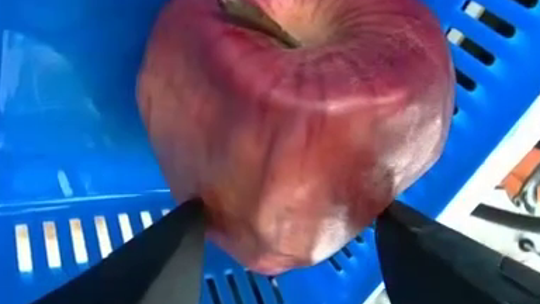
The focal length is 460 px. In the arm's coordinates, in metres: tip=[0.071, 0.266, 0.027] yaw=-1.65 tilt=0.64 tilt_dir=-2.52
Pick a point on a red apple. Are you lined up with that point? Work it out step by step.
Red apple: pixel (296, 121)
Going straight down, the gripper lands at: (302, 226)
Gap right in the image: about -0.001 m
Gap up in the image: about 0.031 m
Image right, in the arm's axes = (cos(yaw), sin(yaw)) = (cos(-1.65), sin(-1.65)) = (-0.079, -0.997)
Image up, in the arm's axes = (-sin(yaw), cos(yaw)) = (0.997, -0.079)
Move = gap right * image right + gap up * image up = -0.001 * (-0.079, -0.997) + 0.031 * (0.997, -0.079) = (0.031, -0.001) m
Goal = tip + move = (0.071, 0.266) + (0.031, -0.001) = (0.102, 0.265) m
Distance to move = sqrt(0.031^2 + (-0.001)^2) = 0.031 m
Lined up (within 0.02 m)? 0.031 >= 0.02, so no
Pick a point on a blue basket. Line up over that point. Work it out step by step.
Blue basket: pixel (23, 79)
Going straight down, the gripper lands at: (302, 226)
Gap right in the image: about -0.053 m
Gap up in the image: about 0.005 m
Image right, in the arm's axes = (cos(yaw), sin(yaw)) = (cos(-1.65), sin(-1.65)) = (-0.079, -0.997)
Image up, in the arm's axes = (-sin(yaw), cos(yaw)) = (0.997, -0.079)
Move = gap right * image right + gap up * image up = -0.053 * (-0.079, -0.997) + 0.005 * (0.997, -0.079) = (0.009, 0.052) m
Goal = tip + move = (0.071, 0.266) + (0.009, 0.052) = (0.080, 0.318) m
Distance to move = sqrt(0.009^2 + 0.052^2) = 0.053 m
Lined up already (within 0.02 m)? 0.053 >= 0.02, so no
